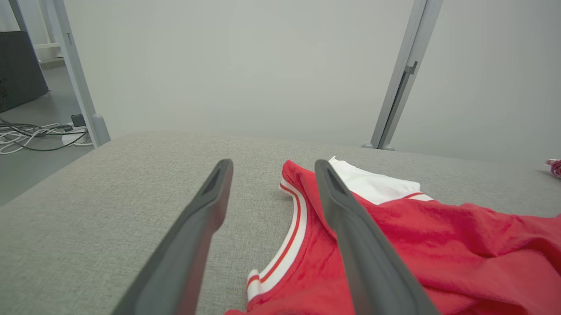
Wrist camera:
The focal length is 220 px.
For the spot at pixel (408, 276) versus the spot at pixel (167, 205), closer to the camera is the spot at pixel (408, 276).
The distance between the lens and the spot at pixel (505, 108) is 609 mm.
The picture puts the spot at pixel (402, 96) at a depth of 636 mm.
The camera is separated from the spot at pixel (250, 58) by 630 mm.
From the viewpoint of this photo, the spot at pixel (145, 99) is 738 mm away.
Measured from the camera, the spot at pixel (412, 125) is 676 mm away.
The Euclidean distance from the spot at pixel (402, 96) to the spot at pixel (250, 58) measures 469 mm.
